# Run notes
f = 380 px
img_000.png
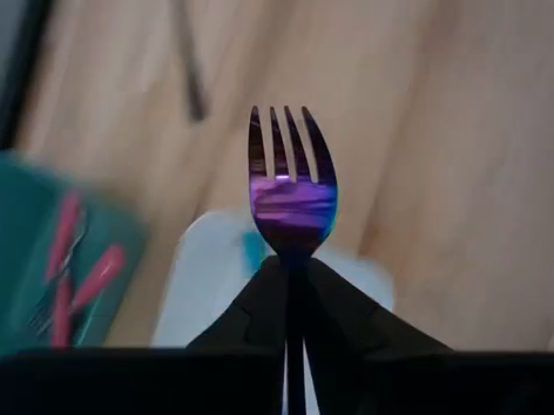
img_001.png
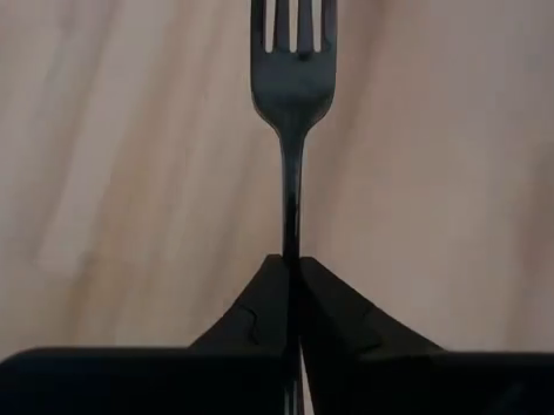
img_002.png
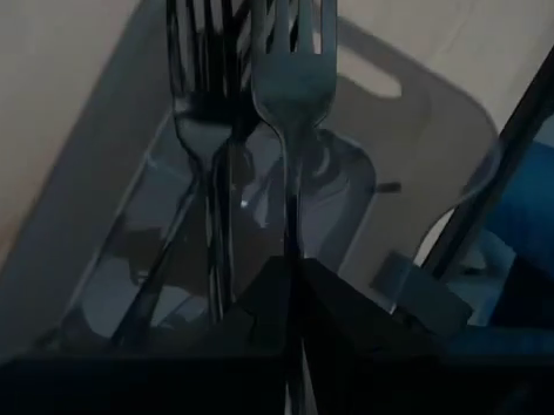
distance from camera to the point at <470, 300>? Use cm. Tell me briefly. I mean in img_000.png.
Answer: Estimated at 28 cm.
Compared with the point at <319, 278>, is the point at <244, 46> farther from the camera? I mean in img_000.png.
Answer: Yes.
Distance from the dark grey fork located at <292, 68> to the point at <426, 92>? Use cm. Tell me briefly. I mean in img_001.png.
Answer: Straight line: 14 cm.
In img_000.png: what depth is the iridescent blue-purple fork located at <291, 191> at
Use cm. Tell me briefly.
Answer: Maybe 10 cm.
